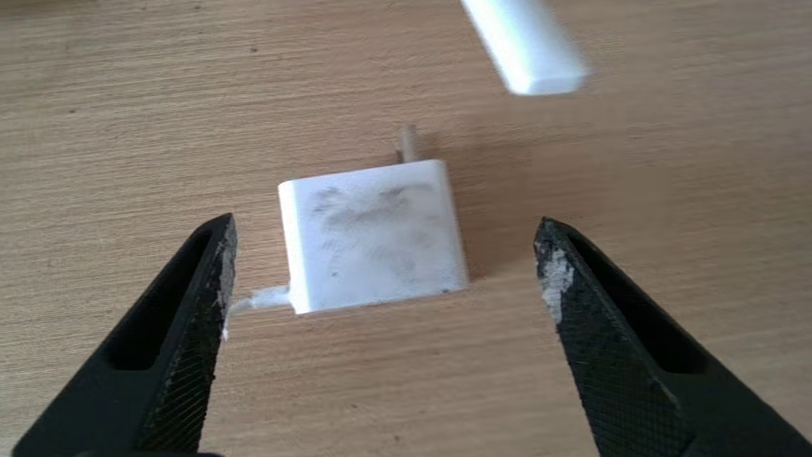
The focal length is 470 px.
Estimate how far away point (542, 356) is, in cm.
19.6
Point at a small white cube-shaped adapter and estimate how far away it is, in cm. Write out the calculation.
Location: (373, 247)
Endpoints: (287, 249), (456, 223)
Apparent span = sqrt((456 - 287)^2 + (249 - 223)^2) = 171 px
Physical span ≈ 5.9 cm
Depth = focal length * physical span / apparent span = 470 * 5.9 / 171 = 16.2 cm
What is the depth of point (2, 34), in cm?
21.3
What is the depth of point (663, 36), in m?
0.229
